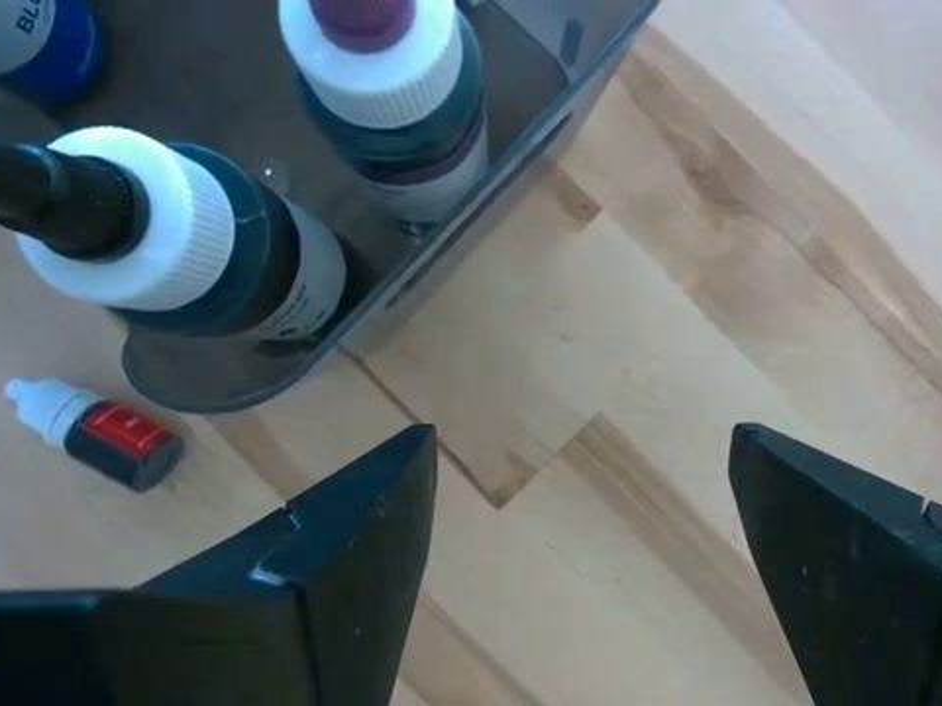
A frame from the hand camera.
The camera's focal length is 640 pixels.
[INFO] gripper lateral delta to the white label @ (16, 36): Left: 14.2 cm
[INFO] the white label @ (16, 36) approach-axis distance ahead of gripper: 8.1 cm
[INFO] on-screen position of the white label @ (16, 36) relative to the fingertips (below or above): Above
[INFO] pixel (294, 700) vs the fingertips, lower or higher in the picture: Lower
